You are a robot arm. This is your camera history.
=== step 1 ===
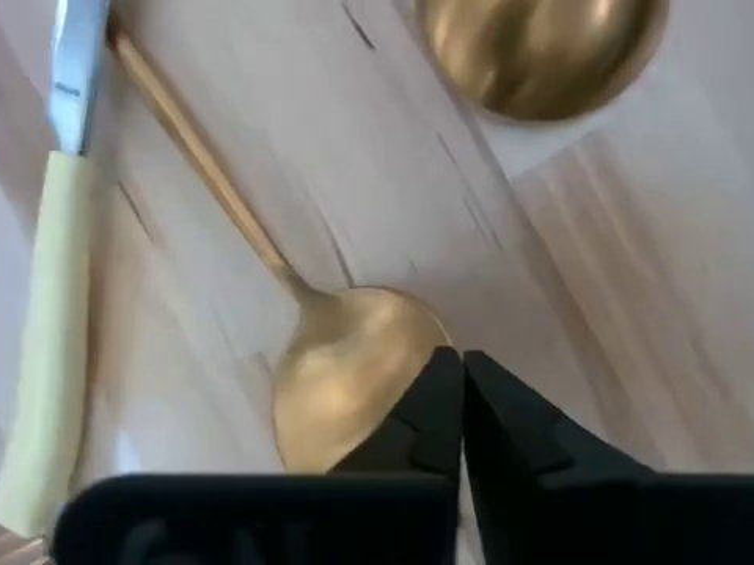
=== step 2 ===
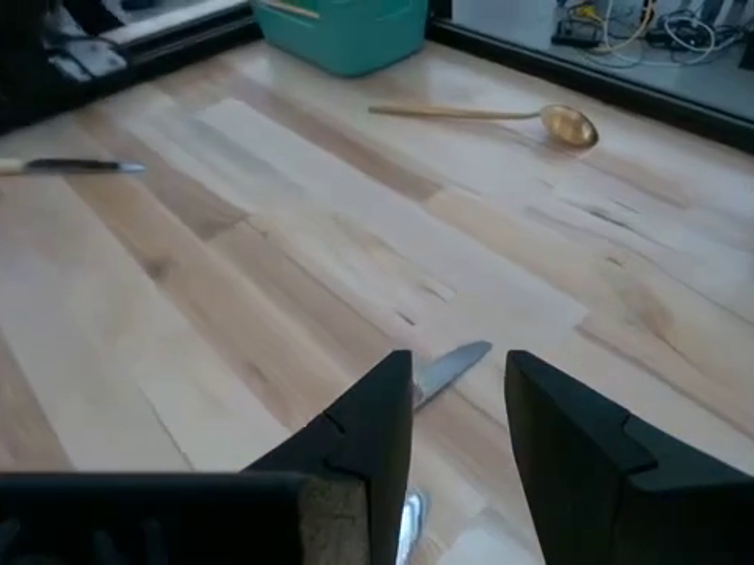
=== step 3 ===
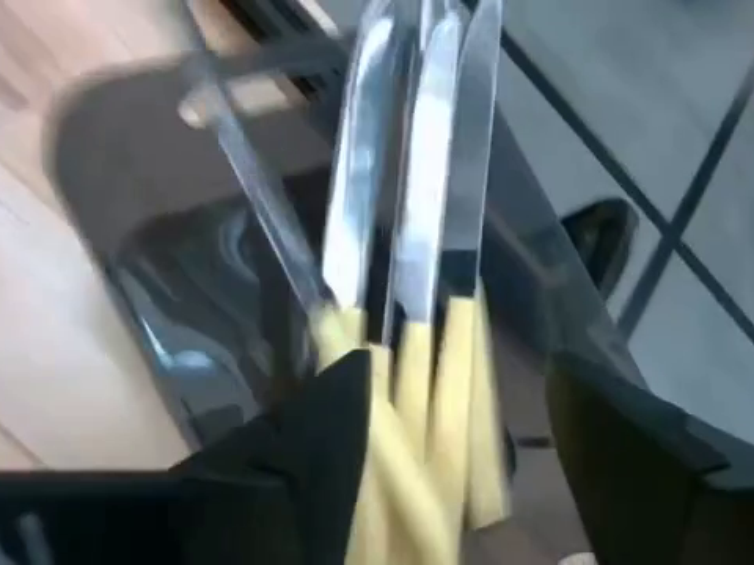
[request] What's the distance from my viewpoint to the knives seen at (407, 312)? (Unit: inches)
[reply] 6.9
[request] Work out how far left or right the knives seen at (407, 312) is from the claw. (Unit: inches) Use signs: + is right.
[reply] -0.5
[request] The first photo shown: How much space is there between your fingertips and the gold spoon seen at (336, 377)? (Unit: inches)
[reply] 1.2
